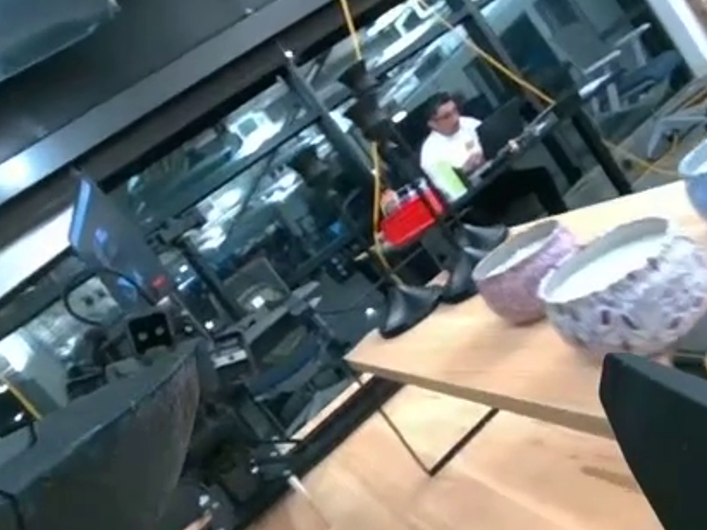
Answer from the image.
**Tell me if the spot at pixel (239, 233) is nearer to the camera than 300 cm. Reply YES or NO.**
NO.

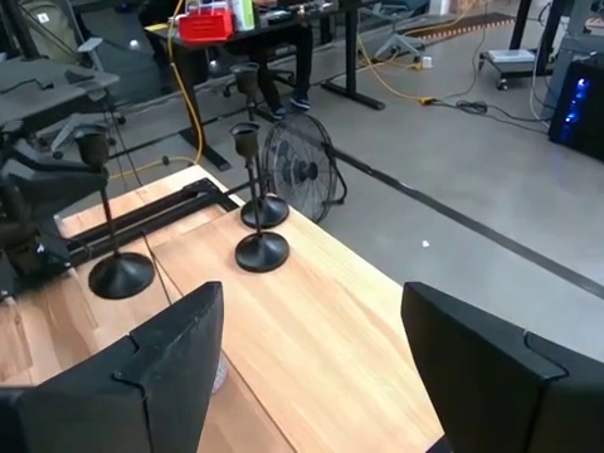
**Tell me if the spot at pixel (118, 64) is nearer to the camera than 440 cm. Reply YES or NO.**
YES.

